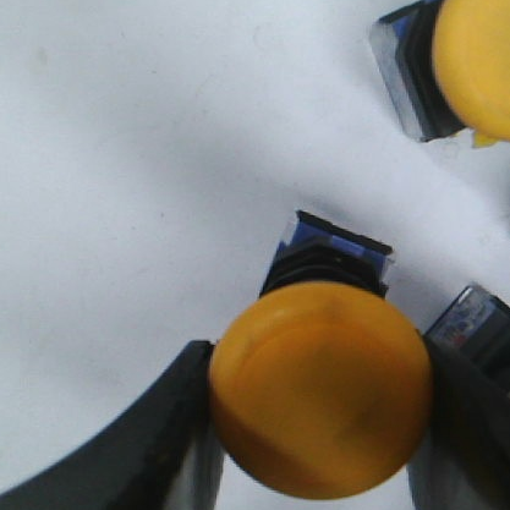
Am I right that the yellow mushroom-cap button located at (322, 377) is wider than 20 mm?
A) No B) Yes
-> B)
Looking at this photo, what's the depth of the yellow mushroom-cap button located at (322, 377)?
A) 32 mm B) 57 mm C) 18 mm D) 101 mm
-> D)
